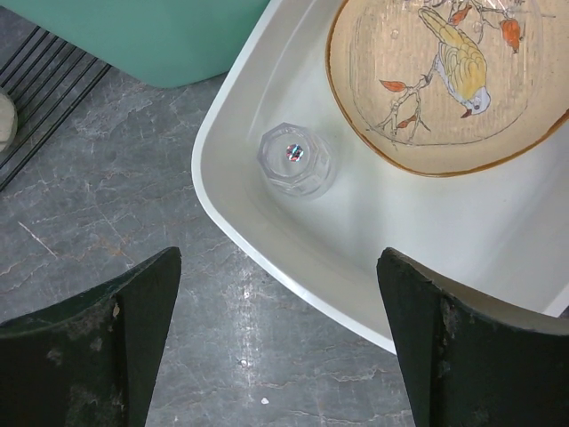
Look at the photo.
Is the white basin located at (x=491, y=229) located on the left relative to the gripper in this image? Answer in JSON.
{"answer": false}

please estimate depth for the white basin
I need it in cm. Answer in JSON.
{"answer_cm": 29.3}

